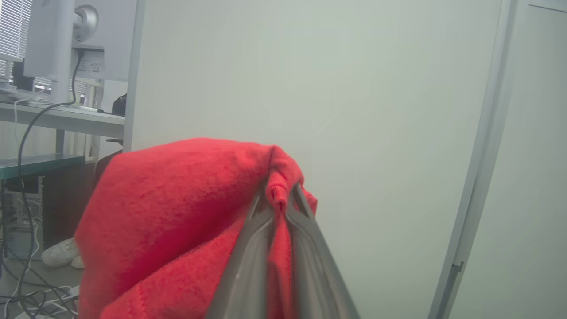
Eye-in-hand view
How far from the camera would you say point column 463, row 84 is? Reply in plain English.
The z-distance from the camera to point column 463, row 84 is 535 millimeters.
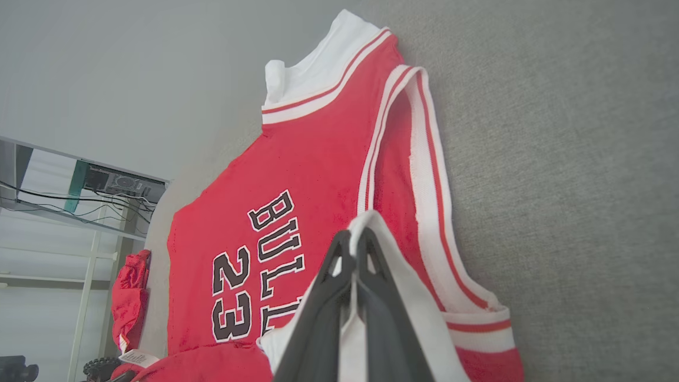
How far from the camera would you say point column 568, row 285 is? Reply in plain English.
The z-distance from the camera to point column 568, row 285 is 123 millimeters.
